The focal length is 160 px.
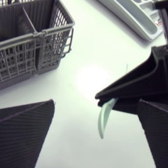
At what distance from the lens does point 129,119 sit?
0.308m

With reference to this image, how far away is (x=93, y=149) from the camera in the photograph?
10.29 inches

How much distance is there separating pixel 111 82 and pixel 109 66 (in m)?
0.043

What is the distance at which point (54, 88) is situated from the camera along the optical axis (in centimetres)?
29.6

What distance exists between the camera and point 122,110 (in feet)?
0.521

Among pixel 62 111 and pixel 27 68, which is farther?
pixel 62 111

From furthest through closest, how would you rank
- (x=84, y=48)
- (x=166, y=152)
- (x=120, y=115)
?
(x=84, y=48)
(x=120, y=115)
(x=166, y=152)

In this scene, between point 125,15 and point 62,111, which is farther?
point 125,15

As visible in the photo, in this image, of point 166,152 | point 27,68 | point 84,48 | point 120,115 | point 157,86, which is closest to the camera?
point 166,152

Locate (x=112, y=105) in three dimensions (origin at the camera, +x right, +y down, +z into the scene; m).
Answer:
(0.028, 0.022, 0.158)

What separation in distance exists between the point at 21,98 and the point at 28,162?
0.205m

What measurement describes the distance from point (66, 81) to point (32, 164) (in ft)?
0.762

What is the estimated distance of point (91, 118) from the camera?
288mm

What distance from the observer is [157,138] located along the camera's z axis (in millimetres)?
82

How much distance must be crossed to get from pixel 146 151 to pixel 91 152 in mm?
114

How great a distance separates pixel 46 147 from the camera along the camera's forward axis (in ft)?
0.792

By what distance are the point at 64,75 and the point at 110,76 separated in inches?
3.97

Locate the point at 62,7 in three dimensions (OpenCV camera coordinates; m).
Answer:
(-0.036, -0.121, 0.235)

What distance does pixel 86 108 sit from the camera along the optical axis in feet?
0.968

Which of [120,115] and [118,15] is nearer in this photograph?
[120,115]

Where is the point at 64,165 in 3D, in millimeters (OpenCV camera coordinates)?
(-33, 132, 235)

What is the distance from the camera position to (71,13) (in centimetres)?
41.3

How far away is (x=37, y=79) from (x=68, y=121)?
0.317 feet
